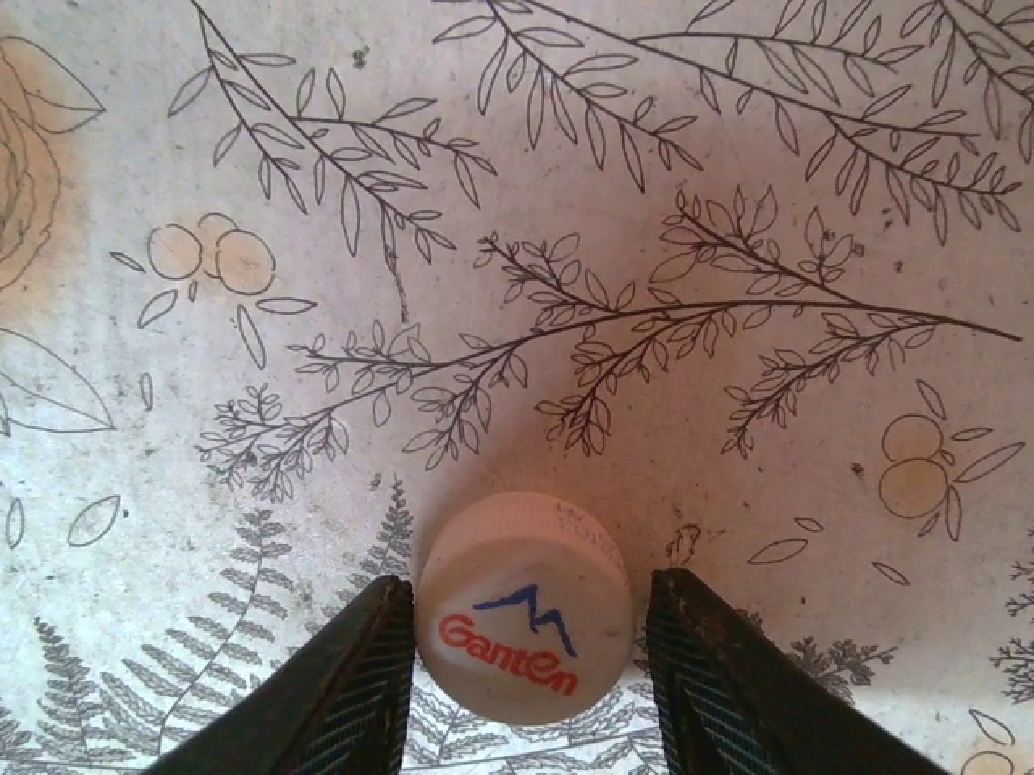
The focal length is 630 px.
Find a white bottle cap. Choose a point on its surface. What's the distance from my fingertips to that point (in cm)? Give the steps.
Where the fingertips would meet: pixel (532, 604), depth ≈ 9.6 cm
White bottle cap: pixel (525, 620), depth ≈ 8.7 cm
Forward = object depth - fingertip depth = 8.7 - 9.6 = -0.9 cm
Right of the fingertips ≈ -0.1 cm
Down from the fingertips ≈ -0.1 cm
Straight-line distance = √(forward² + right² + down²) = √((-0.9)² + (-0.1)² + (-0.1)²) = 0.9 cm
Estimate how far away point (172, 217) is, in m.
0.09
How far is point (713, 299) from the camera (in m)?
0.09
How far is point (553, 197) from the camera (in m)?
0.09
